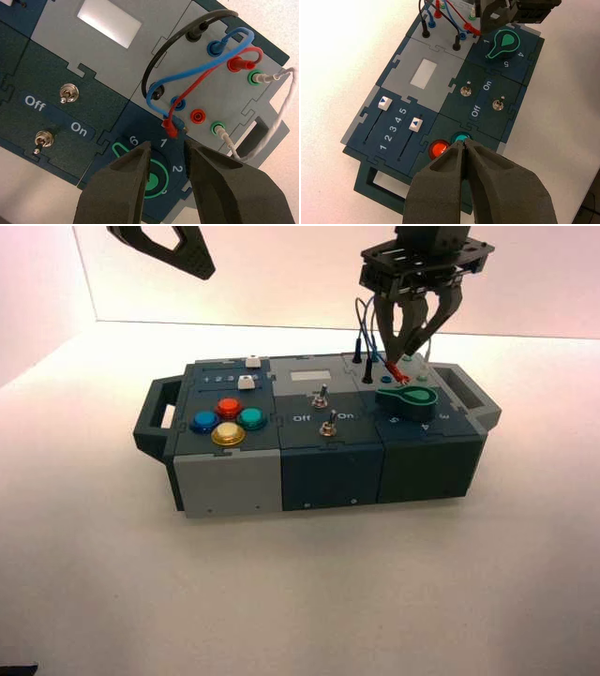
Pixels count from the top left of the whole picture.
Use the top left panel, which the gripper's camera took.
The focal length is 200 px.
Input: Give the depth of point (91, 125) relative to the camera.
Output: Approximately 0.189 metres.
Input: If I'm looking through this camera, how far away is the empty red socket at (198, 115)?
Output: About 0.183 metres.
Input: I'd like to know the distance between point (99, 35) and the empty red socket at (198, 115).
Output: Around 0.113 metres, point to point.
